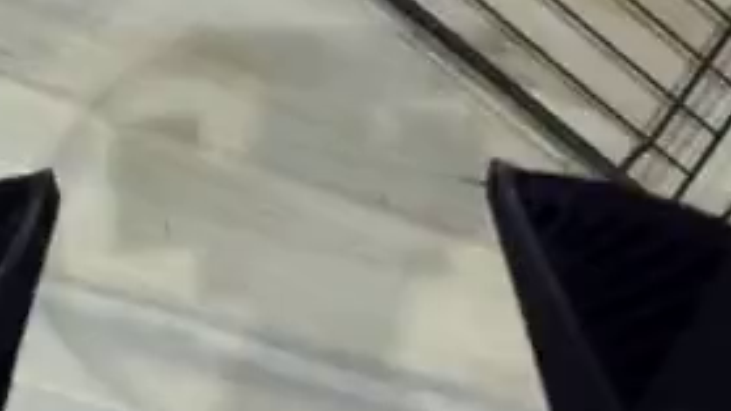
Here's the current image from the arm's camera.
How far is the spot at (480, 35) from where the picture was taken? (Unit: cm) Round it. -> Its depth is about 52 cm.
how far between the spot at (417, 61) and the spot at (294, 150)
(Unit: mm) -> It's about 82 mm.
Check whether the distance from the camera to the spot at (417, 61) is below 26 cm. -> nope
